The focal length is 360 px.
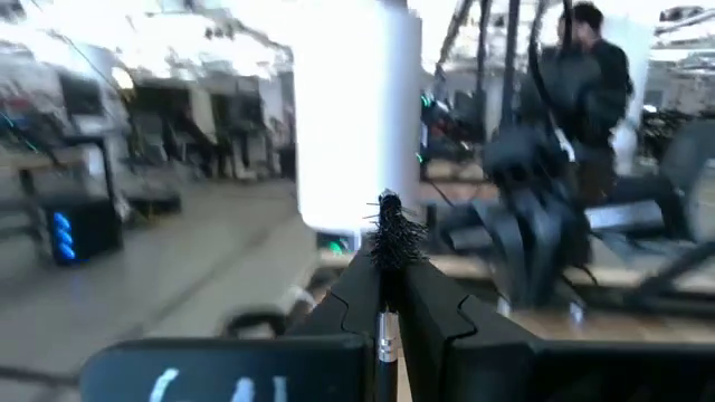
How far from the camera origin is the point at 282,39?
13.476 feet

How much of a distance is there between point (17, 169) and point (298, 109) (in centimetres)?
354.8

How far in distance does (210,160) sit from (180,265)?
195.2cm

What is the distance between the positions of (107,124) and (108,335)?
2.330 m

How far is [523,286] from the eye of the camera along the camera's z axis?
276 millimetres

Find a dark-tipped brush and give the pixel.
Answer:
(390,233)

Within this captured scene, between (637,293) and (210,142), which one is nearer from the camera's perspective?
(637,293)

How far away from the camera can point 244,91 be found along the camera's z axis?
4.248m

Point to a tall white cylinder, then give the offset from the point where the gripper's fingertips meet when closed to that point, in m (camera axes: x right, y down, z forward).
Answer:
[352,112], offset (-0.019, -0.121, 0.290)

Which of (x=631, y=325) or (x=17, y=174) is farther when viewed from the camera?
(x=17, y=174)

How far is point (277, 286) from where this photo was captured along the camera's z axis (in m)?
2.450

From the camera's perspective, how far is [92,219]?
9.278ft

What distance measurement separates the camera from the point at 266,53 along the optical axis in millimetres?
4135

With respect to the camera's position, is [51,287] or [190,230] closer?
[51,287]

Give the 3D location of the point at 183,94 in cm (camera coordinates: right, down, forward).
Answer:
(-199.0, -124.8, 405.3)

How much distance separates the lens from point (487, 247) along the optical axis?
32.9 centimetres

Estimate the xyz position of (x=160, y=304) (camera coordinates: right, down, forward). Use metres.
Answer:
(-1.229, 0.610, 2.206)

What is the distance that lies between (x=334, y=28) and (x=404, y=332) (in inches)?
14.42

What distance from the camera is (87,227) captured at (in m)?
2.789
